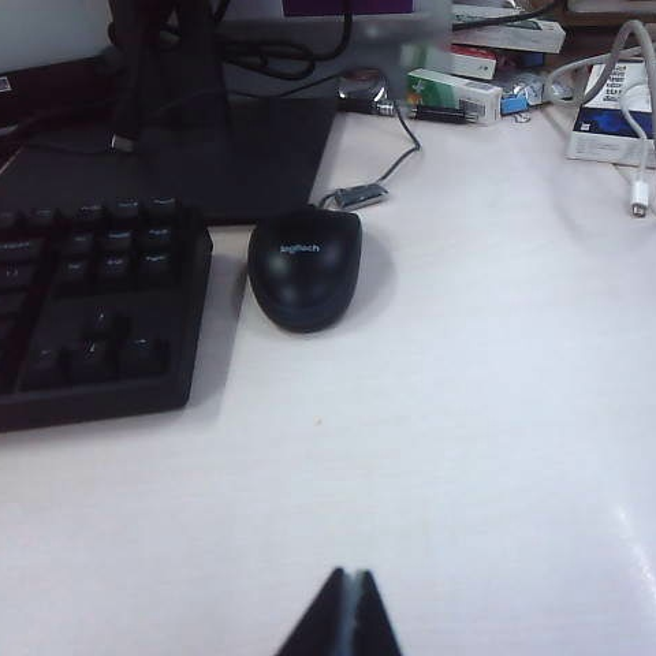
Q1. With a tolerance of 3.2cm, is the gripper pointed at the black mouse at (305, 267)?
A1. No.

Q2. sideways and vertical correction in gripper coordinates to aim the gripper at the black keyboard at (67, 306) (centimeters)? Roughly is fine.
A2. It's 16cm left and 6cm down.

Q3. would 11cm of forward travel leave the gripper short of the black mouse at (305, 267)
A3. Yes.

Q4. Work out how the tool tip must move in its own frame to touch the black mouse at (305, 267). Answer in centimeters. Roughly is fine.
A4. It's 5cm left, 5cm down and 23cm forward.

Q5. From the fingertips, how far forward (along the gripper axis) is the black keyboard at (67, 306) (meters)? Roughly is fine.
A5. Estimated 0.20m.

